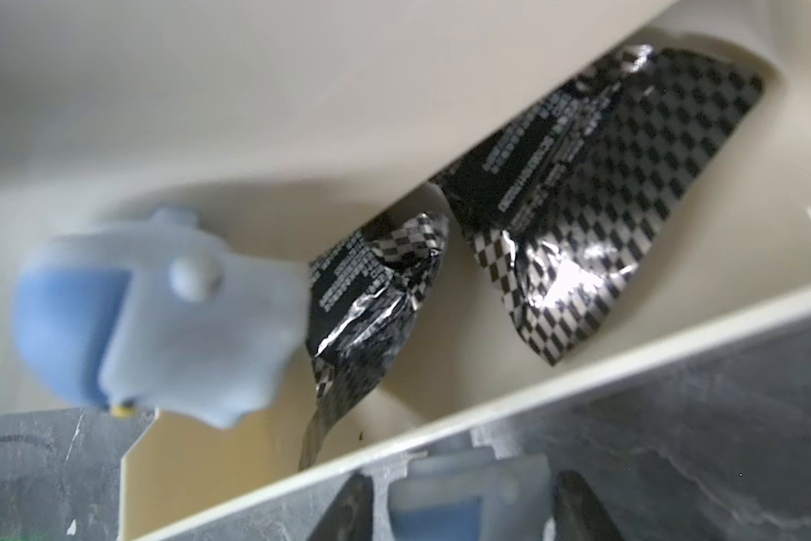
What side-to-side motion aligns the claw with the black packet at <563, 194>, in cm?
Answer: right 2.1 cm
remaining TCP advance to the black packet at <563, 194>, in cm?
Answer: 3.2 cm
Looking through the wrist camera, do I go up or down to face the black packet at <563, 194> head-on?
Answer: up
